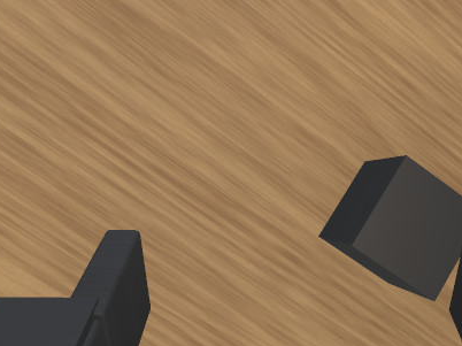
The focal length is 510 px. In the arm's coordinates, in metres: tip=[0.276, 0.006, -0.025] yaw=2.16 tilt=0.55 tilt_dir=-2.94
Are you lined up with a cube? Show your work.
Cube: at (402, 224)
Spot straight below the gripper: (264, 251)
Error right in the image ≈ 0.031 m
Error up in the image ≈ 0.009 m
Image right, in the arm's axes = (cos(yaw), sin(yaw)) = (cos(2.16), sin(2.16)) = (-0.556, 0.831)
Image up, in the arm's axes = (-sin(yaw), cos(yaw)) = (-0.831, -0.556)
Move = error right * image right + error up * image up = 0.031 * (-0.556, 0.831) + 0.009 * (-0.831, -0.556) = (-0.025, 0.021) m
New position = tip + move = (0.276, 0.006) + (-0.025, 0.021) = (0.251, 0.027) m
Distance to move = sqrt((-0.025)^2 + 0.021^2) = 0.033 m
Lined up (within 0.02 m)? 0.033 >= 0.02, so no
